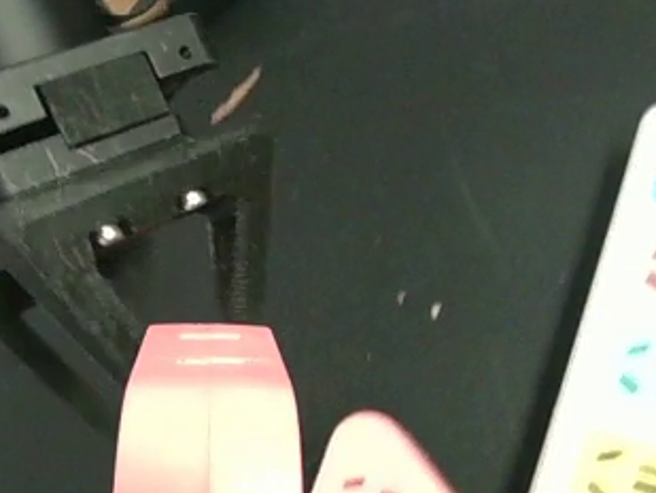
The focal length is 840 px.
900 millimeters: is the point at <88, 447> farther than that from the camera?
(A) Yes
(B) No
B

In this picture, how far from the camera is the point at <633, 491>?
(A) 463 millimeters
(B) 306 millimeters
B

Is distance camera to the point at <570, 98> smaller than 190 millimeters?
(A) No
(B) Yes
A

